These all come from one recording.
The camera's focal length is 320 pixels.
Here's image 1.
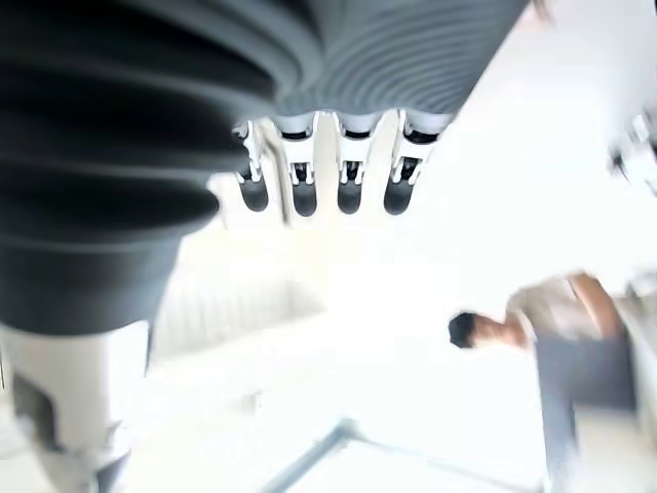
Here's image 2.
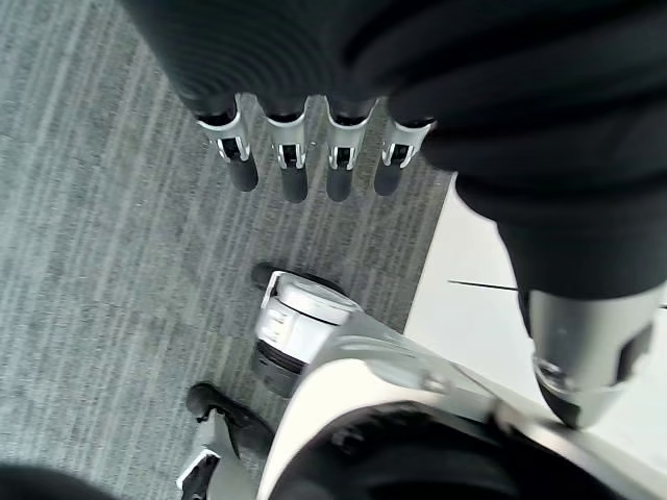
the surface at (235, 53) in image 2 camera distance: 7 cm
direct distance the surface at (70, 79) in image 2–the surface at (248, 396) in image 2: 62 cm
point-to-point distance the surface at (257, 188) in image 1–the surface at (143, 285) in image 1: 10 cm
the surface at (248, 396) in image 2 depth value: 62 cm
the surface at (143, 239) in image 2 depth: 57 cm
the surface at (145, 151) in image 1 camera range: 6 cm
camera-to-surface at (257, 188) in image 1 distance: 17 cm
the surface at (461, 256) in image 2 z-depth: 56 cm
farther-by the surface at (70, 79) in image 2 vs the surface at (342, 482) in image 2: 45 cm
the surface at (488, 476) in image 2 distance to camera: 8 cm
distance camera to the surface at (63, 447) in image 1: 11 cm
